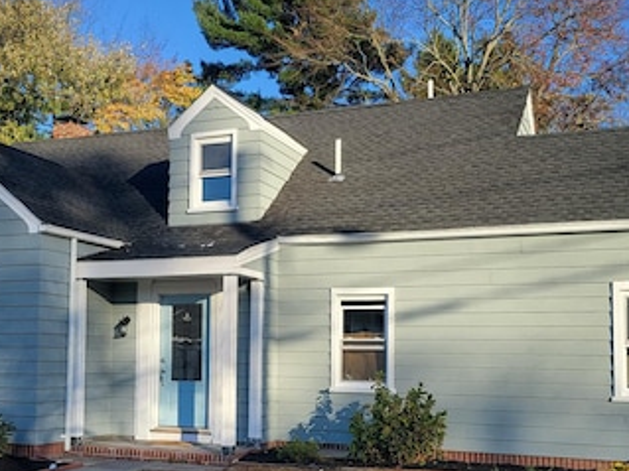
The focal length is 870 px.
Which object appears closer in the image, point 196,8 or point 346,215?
point 346,215

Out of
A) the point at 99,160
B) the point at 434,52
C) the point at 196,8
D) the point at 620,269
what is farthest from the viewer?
the point at 196,8

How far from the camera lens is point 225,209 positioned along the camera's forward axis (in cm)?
1452

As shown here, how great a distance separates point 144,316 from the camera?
1386 cm

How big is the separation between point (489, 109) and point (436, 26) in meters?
14.8

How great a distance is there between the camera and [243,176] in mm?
14441

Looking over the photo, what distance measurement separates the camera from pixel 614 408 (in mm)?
11610

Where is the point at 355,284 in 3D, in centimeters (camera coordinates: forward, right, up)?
(1312, 61, -74)

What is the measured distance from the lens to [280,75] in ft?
109

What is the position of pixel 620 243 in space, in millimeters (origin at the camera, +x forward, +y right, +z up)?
(11924, 4035, -123)

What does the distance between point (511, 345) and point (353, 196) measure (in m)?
3.67

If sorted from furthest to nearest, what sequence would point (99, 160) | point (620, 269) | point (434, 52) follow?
point (434, 52) → point (99, 160) → point (620, 269)

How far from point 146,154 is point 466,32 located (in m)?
15.8

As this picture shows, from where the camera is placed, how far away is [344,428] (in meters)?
12.8

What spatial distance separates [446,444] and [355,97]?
880 inches

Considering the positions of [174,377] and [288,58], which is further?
[288,58]

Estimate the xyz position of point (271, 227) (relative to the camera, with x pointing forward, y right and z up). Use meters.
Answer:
(13.90, -0.70, 0.12)

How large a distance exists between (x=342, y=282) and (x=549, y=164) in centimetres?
373

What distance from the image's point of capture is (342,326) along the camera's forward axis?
519 inches

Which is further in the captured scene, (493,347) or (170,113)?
(170,113)

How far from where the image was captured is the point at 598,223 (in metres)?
11.9

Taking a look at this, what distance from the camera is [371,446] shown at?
39.1 feet

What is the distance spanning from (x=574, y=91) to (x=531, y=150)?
1643cm
